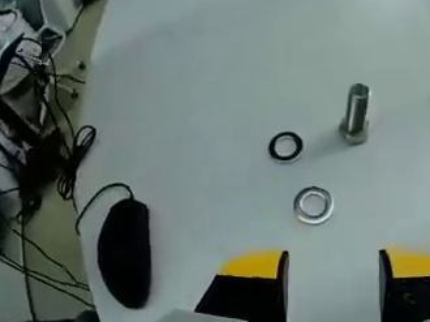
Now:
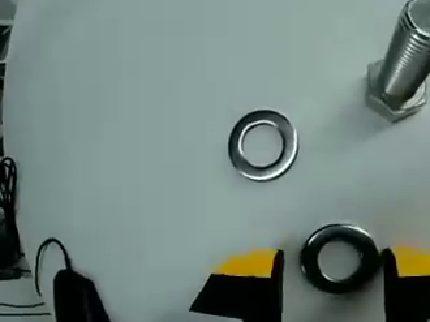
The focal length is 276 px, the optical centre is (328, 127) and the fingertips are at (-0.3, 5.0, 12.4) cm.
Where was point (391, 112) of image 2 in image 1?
[350, 138]
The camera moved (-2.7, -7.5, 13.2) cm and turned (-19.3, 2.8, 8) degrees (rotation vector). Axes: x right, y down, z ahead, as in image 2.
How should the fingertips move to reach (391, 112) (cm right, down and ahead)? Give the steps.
Match in image 1: (350, 138)
Lens distortion: small
Corrected for the turn = (350, 138) rotated by (19.3, -2.8, -8) degrees = (332, 41)
Disparity in y = 41 - 112 = -71 px
Pixels from centre = 41 - 127 = -86 px
Depth = (focal length · move down - pixels from centre · move ahead) / disparity = (276 · (-7.5) - (-86) · 13.2) / (-71) = (-2070 - (-1135.2)) / (-71) = -934.8 / (-71) = 13.2 cm
Right of the camera = (x - centre x) · depth / focal length = (391 - 328) · 13.2 / 276 = 3.0 cm
Down from the camera = (y - centre y) · depth / focal length = (112 - 127) · 13.2 / 276 = -0.7 cm
Offset = (right, down, depth) - fingertips = (3.0, -0.7, 13.2) - (-0.3, 5.0, 12.4) = (3.3, -5.7, 0.8) cm
Between the fingers? no
